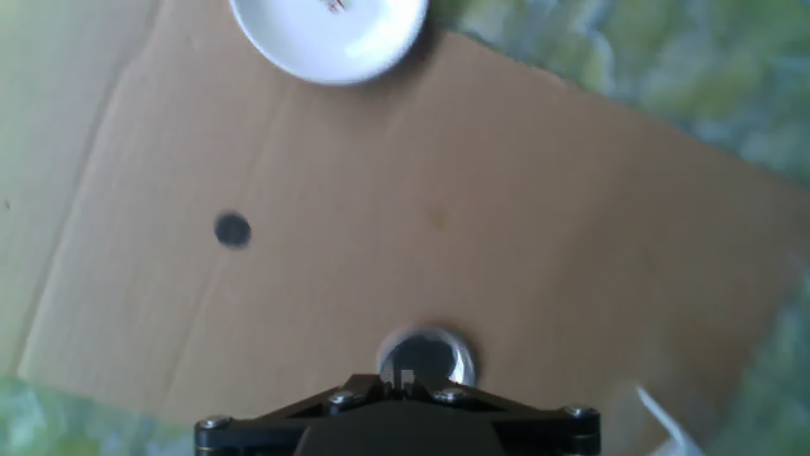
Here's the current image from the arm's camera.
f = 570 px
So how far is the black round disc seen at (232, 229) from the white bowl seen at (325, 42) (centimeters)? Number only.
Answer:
12.1
